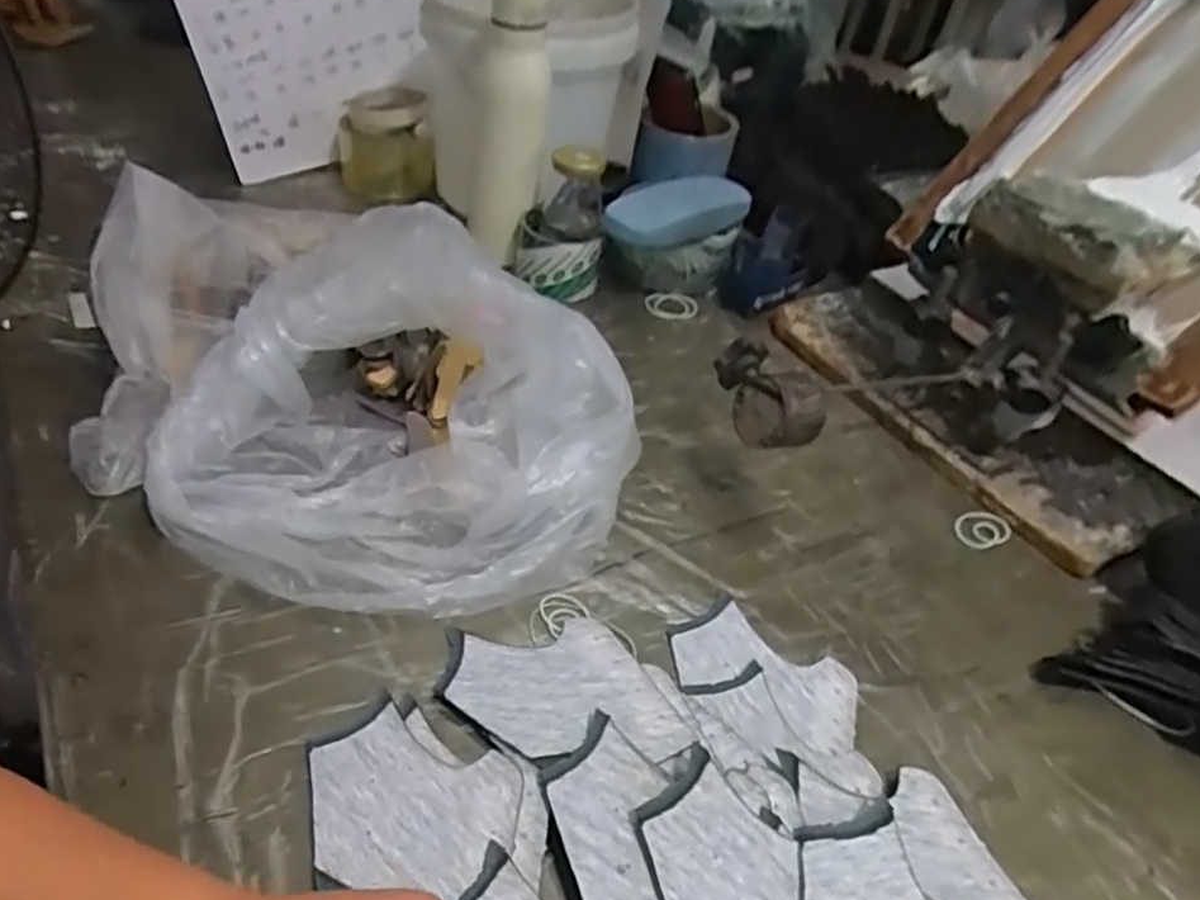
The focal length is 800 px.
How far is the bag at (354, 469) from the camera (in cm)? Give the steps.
Endpoints: (69, 433), (639, 433)
Physical size ≈ 38.3 cm
Size in the image = 639 − 69 = 570 px
Distance from the camera = focal length × physical size / size in the image = 800 × 38.3 / 570 = 53.8 cm
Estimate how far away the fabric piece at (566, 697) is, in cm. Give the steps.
Endpoints: (445, 697), (669, 702)
Physical size ≈ 12.8 cm
Size in the image = √((669 − 445)² + (702 − 697)²) = 224 px
Distance from the camera = focal length × physical size / size in the image = 800 × 12.8 / 224 = 45.7 cm
